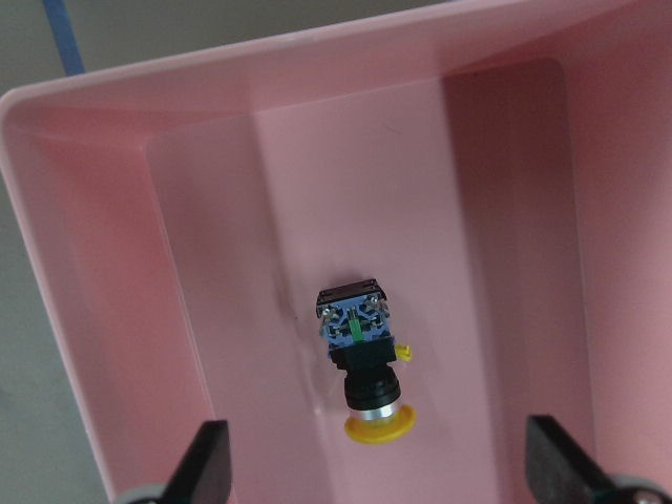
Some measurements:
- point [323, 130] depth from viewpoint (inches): 10
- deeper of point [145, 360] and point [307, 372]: point [307, 372]
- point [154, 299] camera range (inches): 9
